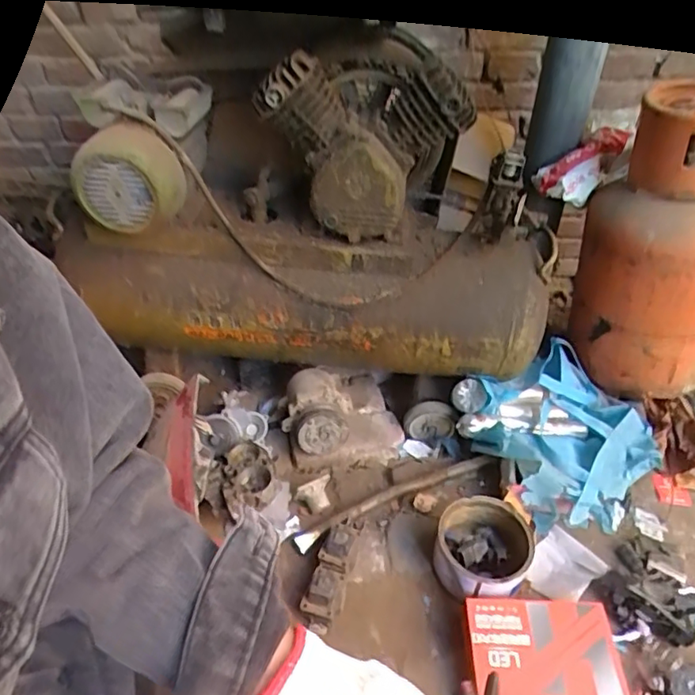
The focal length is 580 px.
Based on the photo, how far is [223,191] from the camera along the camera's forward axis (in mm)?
1059

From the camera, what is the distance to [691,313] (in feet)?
3.661

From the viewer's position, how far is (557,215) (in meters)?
1.083

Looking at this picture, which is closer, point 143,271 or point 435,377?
point 143,271

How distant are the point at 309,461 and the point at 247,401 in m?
0.211

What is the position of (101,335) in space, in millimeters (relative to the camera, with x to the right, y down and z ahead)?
(-157, -8, 369)

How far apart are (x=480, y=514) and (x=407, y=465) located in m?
0.189

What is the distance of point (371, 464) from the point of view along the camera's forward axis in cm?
114.8

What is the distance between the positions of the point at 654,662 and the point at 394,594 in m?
0.400

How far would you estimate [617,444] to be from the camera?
1120 mm

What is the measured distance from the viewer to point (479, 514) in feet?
3.318

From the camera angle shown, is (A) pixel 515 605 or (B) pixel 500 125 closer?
(A) pixel 515 605

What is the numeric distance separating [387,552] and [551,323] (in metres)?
0.810

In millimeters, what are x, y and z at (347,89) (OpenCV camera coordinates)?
(1, -412, 921)

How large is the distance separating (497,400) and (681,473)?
0.397 m

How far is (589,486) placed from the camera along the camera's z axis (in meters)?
1.054

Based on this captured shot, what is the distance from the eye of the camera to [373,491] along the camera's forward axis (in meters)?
1.117

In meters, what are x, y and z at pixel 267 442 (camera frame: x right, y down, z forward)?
(-0.158, 0.187, 1.146)

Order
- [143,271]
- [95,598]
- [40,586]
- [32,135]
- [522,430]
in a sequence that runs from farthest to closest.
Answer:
[32,135]
[522,430]
[143,271]
[95,598]
[40,586]

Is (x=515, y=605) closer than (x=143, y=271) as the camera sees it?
Yes

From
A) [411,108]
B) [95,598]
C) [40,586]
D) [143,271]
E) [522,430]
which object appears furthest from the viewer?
[522,430]

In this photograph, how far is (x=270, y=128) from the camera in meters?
1.002

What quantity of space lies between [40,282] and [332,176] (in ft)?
2.124
